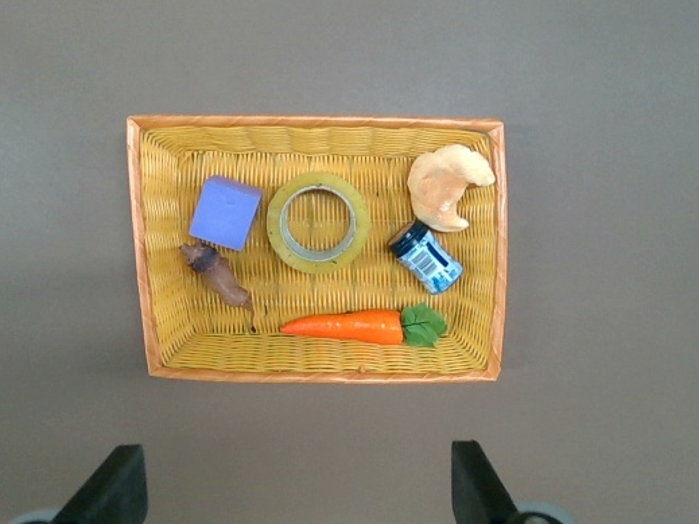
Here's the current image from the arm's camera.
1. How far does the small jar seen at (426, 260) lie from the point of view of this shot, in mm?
around 583 mm
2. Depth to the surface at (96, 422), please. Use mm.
around 644 mm
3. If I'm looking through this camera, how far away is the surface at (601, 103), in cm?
around 60.7 cm
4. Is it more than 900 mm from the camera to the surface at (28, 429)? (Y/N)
N
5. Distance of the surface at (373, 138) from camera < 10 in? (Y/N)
N
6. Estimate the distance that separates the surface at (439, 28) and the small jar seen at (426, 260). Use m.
around 0.263 m
